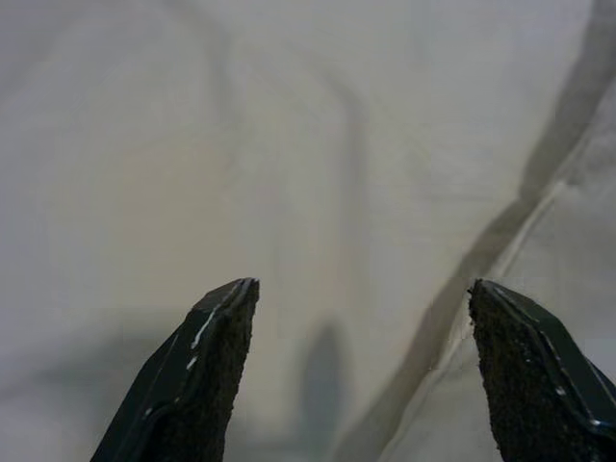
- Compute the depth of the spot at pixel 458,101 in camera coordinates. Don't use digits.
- twenty-five centimetres
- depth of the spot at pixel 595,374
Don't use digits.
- seven centimetres
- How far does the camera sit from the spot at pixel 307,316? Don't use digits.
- eighteen centimetres
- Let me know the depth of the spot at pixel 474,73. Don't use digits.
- twenty-seven centimetres
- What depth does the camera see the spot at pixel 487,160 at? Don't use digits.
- twenty-two centimetres
